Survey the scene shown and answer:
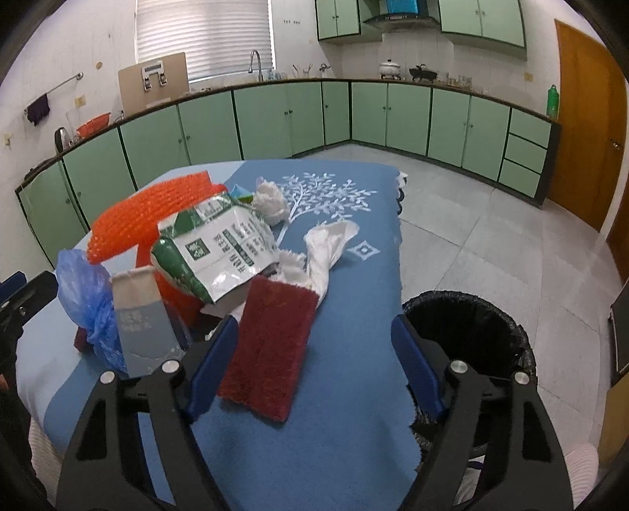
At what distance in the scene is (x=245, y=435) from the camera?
0.114m

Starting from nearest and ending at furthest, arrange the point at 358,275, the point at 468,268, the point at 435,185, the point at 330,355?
1. the point at 330,355
2. the point at 358,275
3. the point at 468,268
4. the point at 435,185

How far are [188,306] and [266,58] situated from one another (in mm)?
2707

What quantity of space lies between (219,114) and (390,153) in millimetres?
1638

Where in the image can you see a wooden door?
[586, 118]

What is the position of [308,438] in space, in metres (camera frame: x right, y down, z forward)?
(-0.004, 0.109, 0.114)

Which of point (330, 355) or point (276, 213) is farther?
point (276, 213)

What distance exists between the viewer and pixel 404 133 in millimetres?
2006

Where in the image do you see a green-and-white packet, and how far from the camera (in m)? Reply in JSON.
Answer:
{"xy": [220, 252], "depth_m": 0.156}

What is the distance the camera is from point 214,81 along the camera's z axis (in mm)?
1365

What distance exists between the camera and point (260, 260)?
0.161m

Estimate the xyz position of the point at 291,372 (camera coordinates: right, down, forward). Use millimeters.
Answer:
(-14, 66, 126)

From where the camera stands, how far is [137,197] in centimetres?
16.7

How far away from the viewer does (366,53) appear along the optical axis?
212.2 centimetres

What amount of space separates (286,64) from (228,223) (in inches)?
108.65

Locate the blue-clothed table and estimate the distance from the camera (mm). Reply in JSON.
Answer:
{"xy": [354, 413], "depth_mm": 125}

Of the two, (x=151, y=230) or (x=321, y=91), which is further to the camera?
(x=321, y=91)

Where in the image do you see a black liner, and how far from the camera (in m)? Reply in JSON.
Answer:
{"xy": [472, 334], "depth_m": 0.434}

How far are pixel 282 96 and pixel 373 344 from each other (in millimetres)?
2100

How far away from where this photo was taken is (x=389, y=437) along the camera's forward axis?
11.7 cm

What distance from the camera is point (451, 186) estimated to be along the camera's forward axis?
5.093 feet
